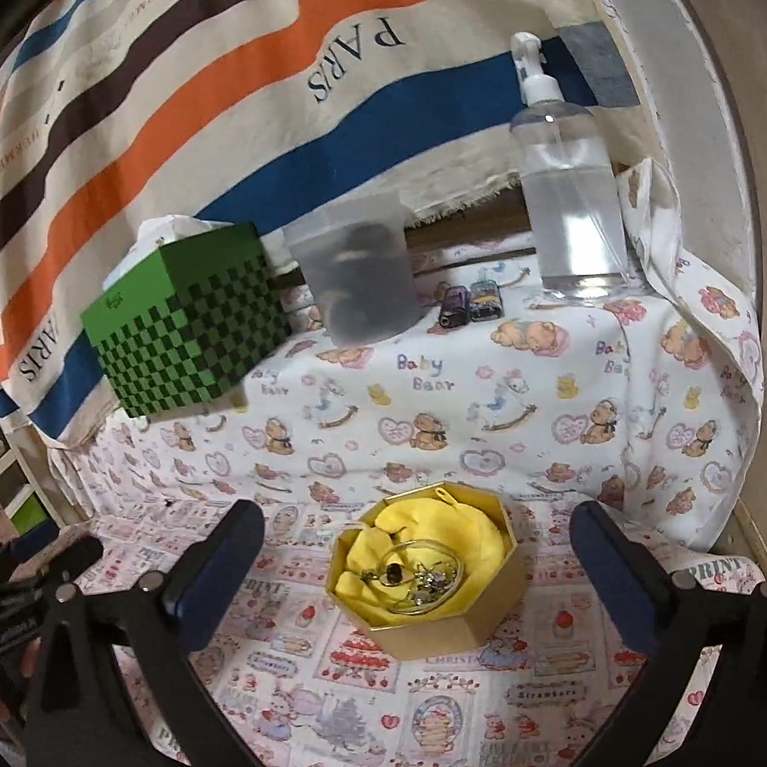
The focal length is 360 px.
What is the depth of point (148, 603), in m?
0.05
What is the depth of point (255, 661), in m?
0.18
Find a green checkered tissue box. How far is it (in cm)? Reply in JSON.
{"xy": [184, 336], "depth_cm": 23.6}
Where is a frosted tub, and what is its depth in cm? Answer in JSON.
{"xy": [361, 277], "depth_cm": 24.2}
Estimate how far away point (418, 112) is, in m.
0.21
